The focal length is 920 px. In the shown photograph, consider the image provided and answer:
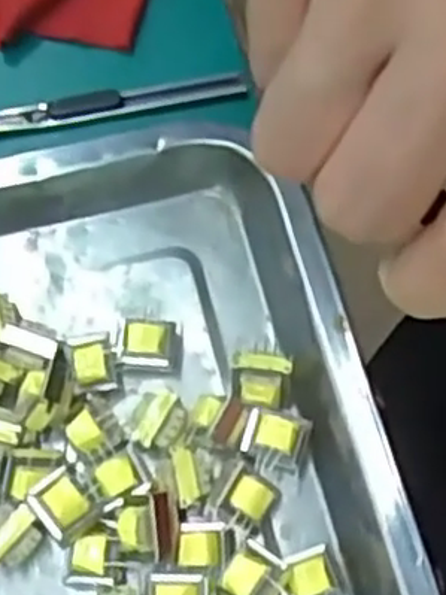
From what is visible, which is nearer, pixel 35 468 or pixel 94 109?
pixel 35 468

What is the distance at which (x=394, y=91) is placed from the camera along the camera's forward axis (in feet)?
0.55

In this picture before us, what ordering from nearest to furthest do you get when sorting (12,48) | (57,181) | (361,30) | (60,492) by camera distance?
1. (361,30)
2. (60,492)
3. (57,181)
4. (12,48)

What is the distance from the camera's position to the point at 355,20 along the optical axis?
0.544 feet

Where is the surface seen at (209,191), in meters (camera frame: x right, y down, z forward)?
(-0.005, -0.040, 0.347)

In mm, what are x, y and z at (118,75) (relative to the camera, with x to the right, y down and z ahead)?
(-44, -93, 378)

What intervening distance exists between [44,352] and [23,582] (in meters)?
0.07

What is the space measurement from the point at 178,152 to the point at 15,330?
0.09 m

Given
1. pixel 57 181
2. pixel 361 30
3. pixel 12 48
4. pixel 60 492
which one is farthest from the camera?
pixel 12 48

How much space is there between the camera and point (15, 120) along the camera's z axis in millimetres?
364

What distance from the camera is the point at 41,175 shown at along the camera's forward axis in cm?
33.4

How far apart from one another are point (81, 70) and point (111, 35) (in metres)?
0.02

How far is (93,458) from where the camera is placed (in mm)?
304

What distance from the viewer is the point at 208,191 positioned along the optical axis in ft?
1.14

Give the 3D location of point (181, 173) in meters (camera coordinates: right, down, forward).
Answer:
(-0.016, -0.047, 0.343)

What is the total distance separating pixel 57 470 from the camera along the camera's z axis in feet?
0.96

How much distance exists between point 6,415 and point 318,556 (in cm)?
11.1

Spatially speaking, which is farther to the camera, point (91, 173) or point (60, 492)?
point (91, 173)

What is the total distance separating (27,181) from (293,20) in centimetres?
17.1

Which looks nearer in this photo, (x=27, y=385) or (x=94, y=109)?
(x=27, y=385)

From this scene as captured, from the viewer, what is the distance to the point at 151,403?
307 mm

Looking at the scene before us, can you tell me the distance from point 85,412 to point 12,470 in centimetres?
3.0

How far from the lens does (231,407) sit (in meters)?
0.30
